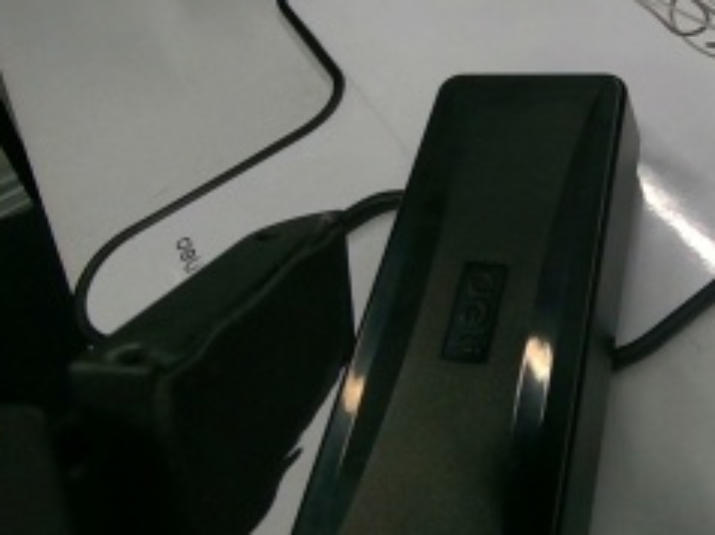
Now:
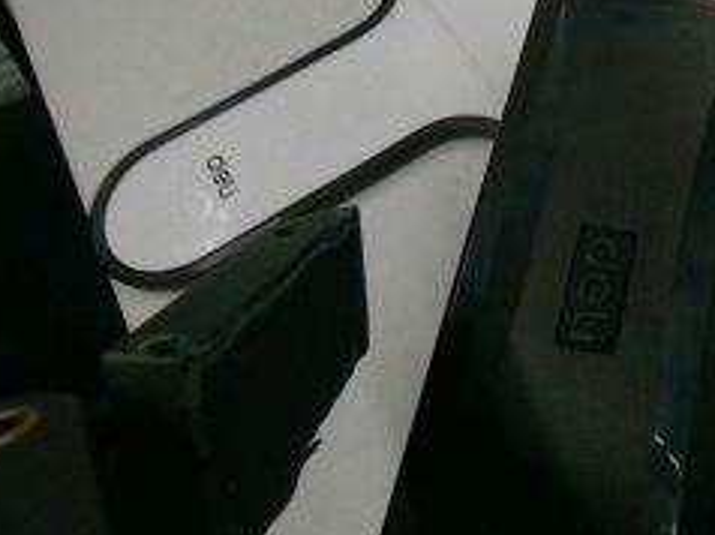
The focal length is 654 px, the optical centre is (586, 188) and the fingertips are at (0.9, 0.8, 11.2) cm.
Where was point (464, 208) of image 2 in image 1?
[376, 260]
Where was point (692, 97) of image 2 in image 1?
[554, 157]
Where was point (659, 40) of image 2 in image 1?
[530, 116]
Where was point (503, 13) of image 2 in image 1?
[423, 105]
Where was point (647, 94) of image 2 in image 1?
[519, 158]
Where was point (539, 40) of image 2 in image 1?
[438, 122]
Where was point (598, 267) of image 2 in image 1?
[476, 295]
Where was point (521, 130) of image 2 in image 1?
[420, 193]
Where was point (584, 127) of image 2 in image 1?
[469, 187]
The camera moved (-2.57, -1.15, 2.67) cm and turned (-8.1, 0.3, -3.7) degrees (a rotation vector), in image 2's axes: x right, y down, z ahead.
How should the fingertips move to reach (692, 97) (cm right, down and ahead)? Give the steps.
Match in image 1: (554, 157)
Lens distortion: small
Without the rotation = (554, 157) rotated by (8.1, -0.3, 3.7) degrees = (555, 61)
Parallax in x = 555 - 692 = -137 px
Pixels from centre = 555 - 586 = -31 px
Depth = (focal length * move right - pixels from centre * move ahead) / parallax = (654 * (-2.57) - (-31) * 2.67) / (-137) = (-1680.78 - (-82.77)) / (-137) = -1598.01 / (-137) = 11.7 cm
Right of the camera = (x - centre x) * depth / focal length = (692 - 586) * 11.7 / 654 = 1.9 cm
Down from the camera = (y - centre y) * depth / focal length = (97 - 188) * 11.7 / 654 = -1.6 cm
From the fingertips = (right, down, depth) - fingertips = (1.9, -1.6, 11.7) - (0.9, 0.8, 11.2) = (1.0, -2.4, 0.5) cm
Would the fingertips close on that exact spot? no
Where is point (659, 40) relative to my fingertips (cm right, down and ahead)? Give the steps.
Match in image 1: (530, 116)
Lens distortion: small
Without the rotation = (530, 116) rotated by (8.1, -0.3, 3.7) degrees = (533, 17)
Parallax in x = 533 - 659 = -126 px
Pixels from centre = 533 - 586 = -53 px
Depth = (focal length * move right - pixels from centre * move ahead) / parallax = (654 * (-2.57) - (-53) * 2.67) / (-126) = (-1680.78 - (-141.51)) / (-126) = -1539.27 / (-126) = 12.2 cm
Right of the camera = (x - centre x) * depth / focal length = (659 - 586) * 12.2 / 654 = 1.4 cm
Down from the camera = (y - centre y) * depth / focal length = (40 - 188) * 12.2 / 654 = -2.8 cm
From the fingertips = (right, down, depth) - fingertips = (1.4, -2.8, 12.2) - (0.9, 0.8, 11.2) = (0.5, -3.6, 1.0) cm
Would the fingertips close on that exact spot? no
